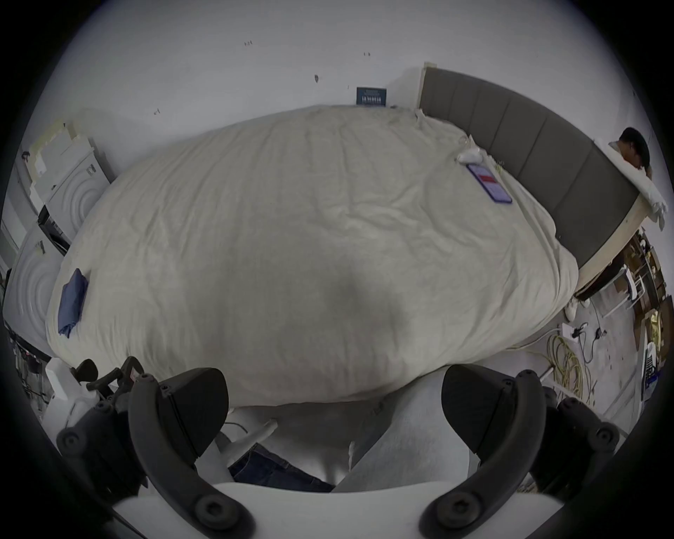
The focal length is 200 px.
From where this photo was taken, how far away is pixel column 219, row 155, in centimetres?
The range from the camera to pixel column 219, row 155 is 51.7 centimetres.
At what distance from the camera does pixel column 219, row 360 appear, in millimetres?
In this image, the depth of pixel column 219, row 360 is roughly 216 millimetres.
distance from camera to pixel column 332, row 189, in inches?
Looking through the camera, pixel column 332, row 189 is about 15.3 inches away.
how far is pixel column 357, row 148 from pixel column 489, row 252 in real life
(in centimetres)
The distance from pixel column 489, row 252 to pixel column 357, row 148 is 42.9 centimetres.
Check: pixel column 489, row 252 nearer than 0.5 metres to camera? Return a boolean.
true
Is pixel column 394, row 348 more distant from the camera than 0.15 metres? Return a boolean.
true
